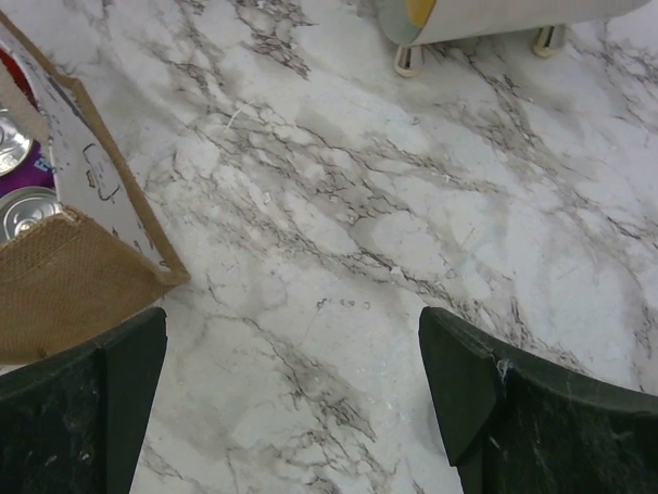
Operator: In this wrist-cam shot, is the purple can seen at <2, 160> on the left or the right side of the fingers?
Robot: Left
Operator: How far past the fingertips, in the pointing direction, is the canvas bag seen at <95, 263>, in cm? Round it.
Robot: Roughly 7 cm
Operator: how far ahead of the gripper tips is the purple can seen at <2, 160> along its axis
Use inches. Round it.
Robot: Roughly 5 in
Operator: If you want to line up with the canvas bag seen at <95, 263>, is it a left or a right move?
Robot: Left
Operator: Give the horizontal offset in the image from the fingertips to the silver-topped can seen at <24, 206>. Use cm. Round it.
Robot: 15 cm left
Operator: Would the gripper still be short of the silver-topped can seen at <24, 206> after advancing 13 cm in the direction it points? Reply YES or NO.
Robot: NO
